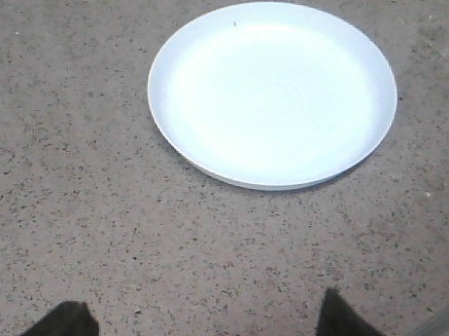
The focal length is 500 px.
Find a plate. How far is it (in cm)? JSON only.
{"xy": [272, 95], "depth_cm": 39.1}
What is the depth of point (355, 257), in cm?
32.6
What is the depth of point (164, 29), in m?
0.437
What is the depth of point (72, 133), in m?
0.381
